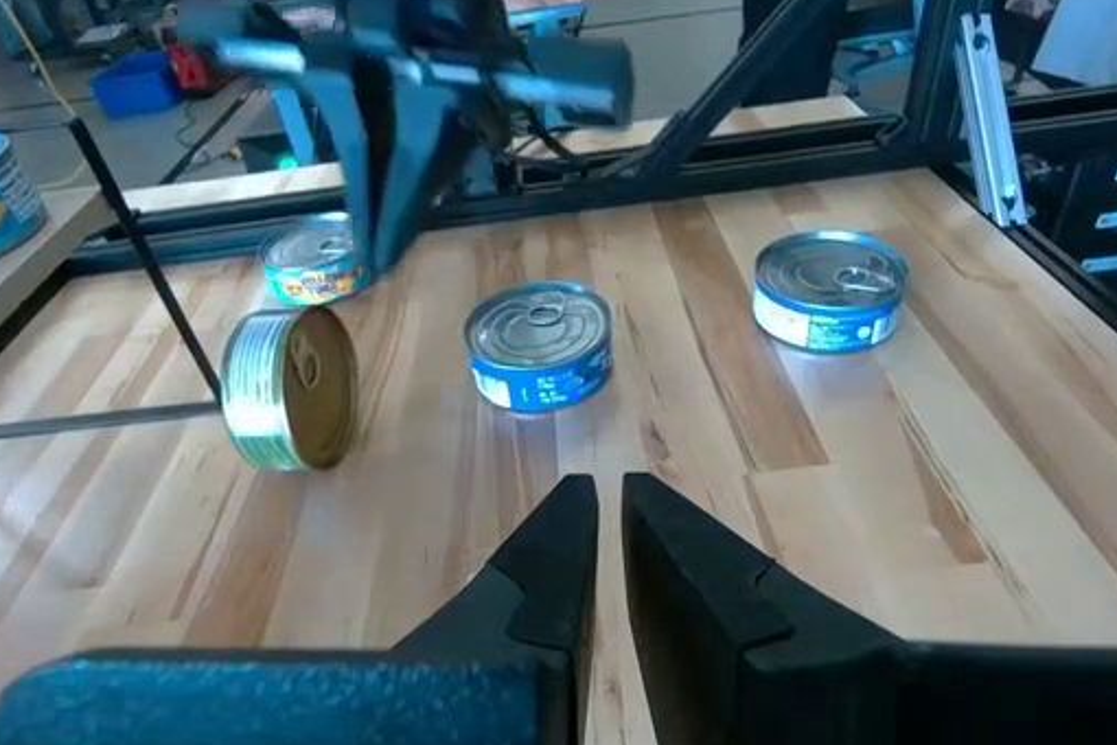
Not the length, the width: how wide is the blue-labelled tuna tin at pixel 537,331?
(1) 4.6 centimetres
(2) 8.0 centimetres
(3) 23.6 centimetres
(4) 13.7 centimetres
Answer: (2) 8.0 centimetres
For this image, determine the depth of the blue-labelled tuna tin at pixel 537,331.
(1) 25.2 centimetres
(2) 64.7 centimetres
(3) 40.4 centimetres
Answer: (3) 40.4 centimetres
